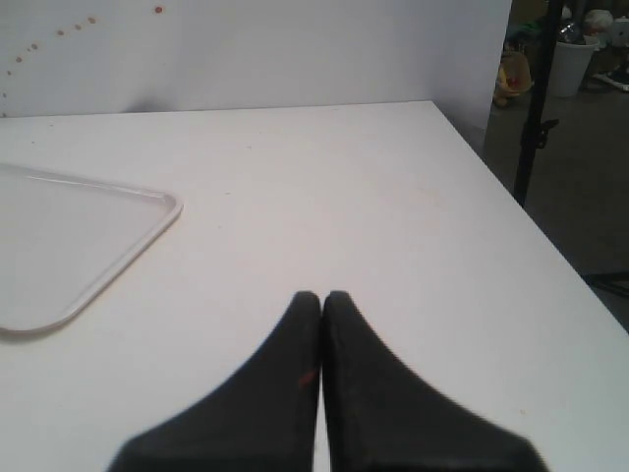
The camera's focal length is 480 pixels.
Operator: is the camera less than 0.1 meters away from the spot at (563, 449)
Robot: no
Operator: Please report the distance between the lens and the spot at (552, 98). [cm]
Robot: 283.7 centimeters
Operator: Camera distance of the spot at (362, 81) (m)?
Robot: 0.691 meters
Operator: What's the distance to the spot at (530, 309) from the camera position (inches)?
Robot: 14.3 inches
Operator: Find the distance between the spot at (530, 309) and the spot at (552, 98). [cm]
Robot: 286.0 centimeters
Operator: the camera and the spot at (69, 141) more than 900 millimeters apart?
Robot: no
